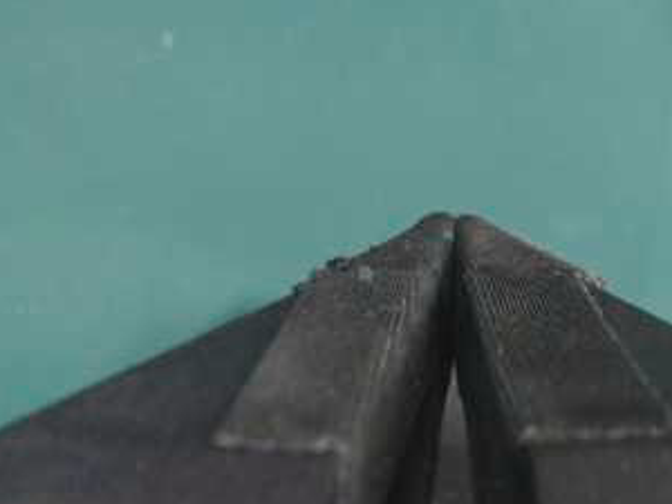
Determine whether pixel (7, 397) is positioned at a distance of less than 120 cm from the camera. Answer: yes
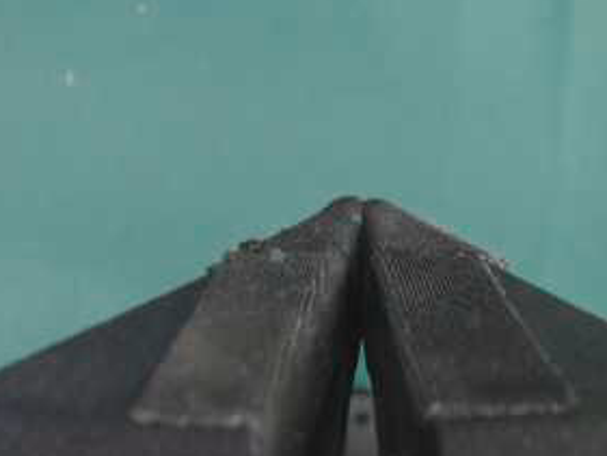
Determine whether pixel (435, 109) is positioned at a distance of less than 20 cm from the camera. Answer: no
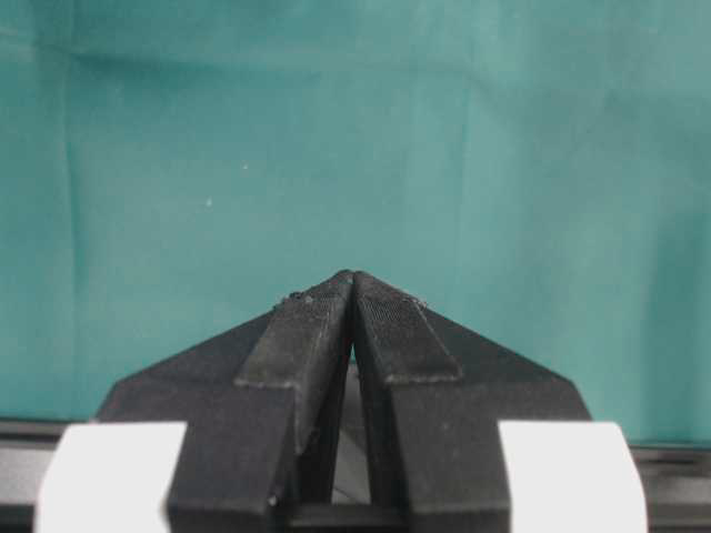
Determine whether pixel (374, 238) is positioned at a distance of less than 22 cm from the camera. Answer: no
